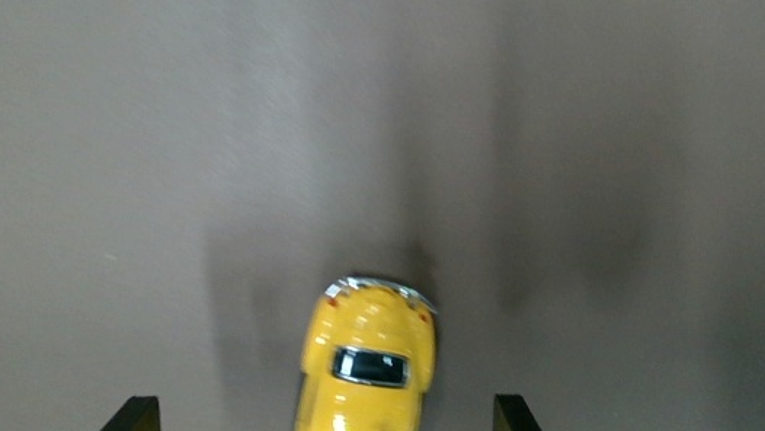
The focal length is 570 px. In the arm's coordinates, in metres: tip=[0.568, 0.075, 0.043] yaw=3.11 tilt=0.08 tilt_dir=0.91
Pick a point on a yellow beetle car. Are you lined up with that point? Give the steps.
Yellow beetle car: pixel (370, 342)
Spot straight below the gripper: (333, 383)
Error right in the picture ≈ 0.012 m
Error up in the picture ≈ 0.011 m
Picture right, in the arm's axes = (cos(yaw), sin(yaw)) = (cos(3.11), sin(3.11)) = (-1.000, 0.032)
Picture up, in the arm's axes = (-sin(yaw), cos(yaw)) = (-0.032, -1.000)
Move = error right × picture right + error up × picture up = 0.012 × (-1.000, 0.032) + 0.011 × (-0.032, -1.000) = (-0.012, -0.011) m
New position = tip + move = (0.568, 0.075) + (-0.012, -0.011) = (0.556, 0.064) m
Distance to move = √((-0.012)² + (-0.011)²) = 0.016 m
Lined up (within 0.02 m)? 0.016 < 0.02, so yes
